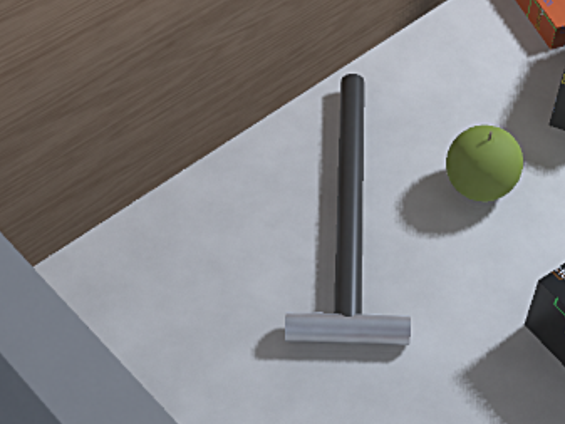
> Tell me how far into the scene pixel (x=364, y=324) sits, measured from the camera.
about 0.898 meters
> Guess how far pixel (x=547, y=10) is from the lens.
about 1.129 meters
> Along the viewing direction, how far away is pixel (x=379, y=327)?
about 0.896 meters
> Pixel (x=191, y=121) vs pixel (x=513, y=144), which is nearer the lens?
pixel (x=513, y=144)
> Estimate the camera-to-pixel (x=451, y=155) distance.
about 0.984 meters
